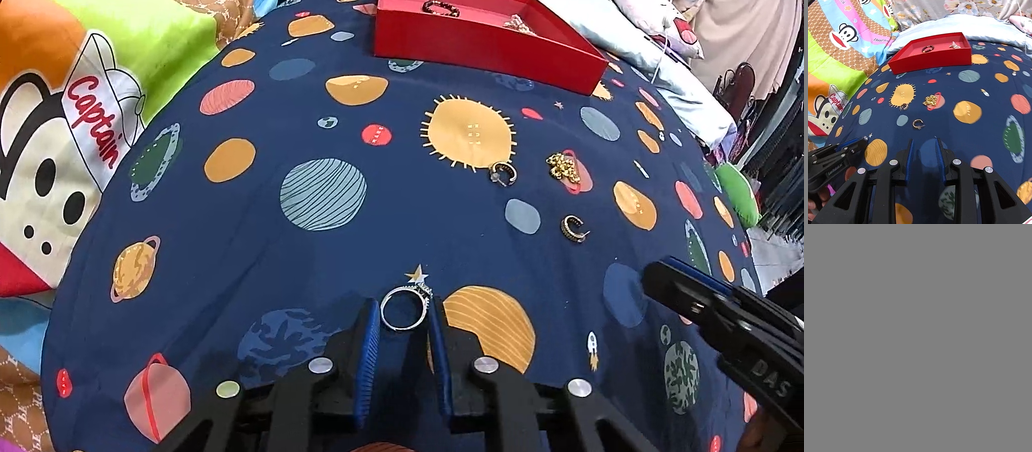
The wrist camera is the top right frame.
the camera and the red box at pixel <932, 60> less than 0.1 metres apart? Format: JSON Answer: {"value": false}
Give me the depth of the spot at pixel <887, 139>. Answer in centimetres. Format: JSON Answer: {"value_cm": 18.3}
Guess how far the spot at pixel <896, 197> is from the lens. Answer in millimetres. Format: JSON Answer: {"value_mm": 114}
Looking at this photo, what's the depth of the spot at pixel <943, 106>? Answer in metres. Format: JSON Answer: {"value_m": 0.188}
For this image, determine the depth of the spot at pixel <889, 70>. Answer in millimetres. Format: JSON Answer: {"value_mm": 376}
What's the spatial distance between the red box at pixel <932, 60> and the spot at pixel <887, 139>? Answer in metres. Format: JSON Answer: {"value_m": 0.220}
